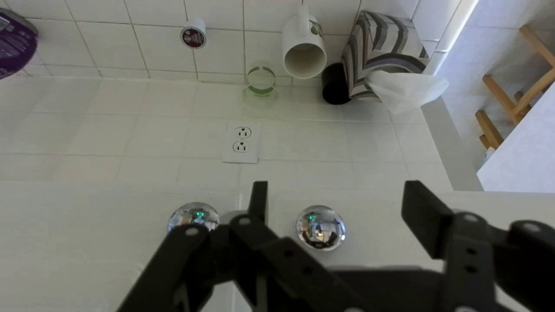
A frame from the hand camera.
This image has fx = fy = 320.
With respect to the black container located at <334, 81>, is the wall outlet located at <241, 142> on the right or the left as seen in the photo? left
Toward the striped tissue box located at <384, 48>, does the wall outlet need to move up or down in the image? up
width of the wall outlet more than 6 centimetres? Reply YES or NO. YES
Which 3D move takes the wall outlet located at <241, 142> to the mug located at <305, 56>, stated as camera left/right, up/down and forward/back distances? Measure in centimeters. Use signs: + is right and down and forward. [+12.7, -16.2, -3.9]
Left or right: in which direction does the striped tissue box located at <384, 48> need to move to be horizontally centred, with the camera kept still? left
